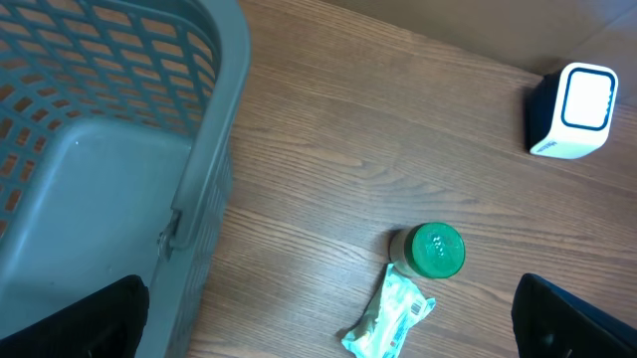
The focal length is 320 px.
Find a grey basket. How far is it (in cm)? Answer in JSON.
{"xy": [124, 70], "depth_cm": 30.7}
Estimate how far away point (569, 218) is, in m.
0.495
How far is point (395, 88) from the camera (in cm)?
51.8
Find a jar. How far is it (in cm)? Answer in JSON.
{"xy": [428, 245], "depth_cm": 37.3}
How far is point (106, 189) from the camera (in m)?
0.407
